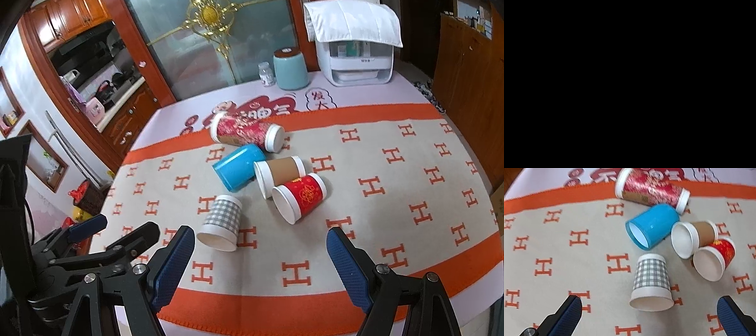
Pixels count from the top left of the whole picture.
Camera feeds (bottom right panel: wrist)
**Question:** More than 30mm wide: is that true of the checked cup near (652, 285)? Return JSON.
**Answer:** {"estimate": true}

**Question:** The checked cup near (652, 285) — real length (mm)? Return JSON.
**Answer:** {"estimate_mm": 106}

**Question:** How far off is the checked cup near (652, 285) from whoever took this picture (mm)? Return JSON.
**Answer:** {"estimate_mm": 261}

